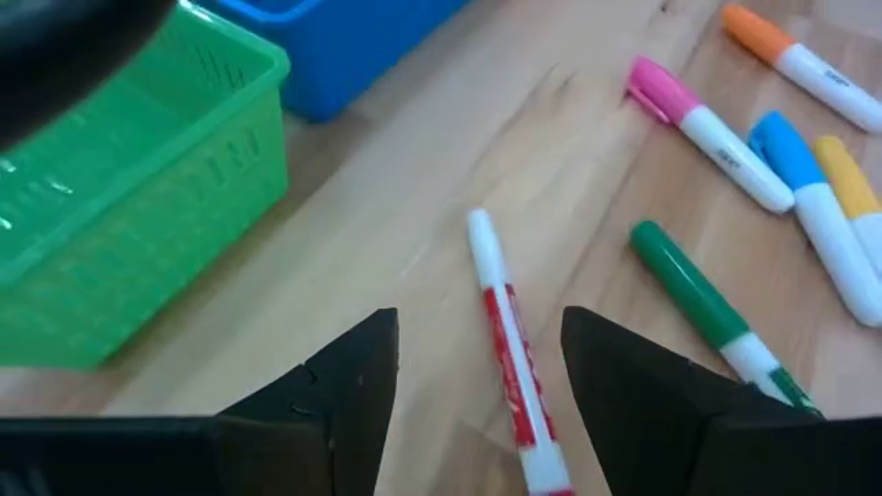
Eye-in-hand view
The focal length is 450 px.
Report the distance the red marker at pixel (509, 338) lies ahead of the fingertips along the gripper's heading.

0.019 metres

how far sideways is the red marker at pixel (509, 338) from the tool tip

0.009 metres right

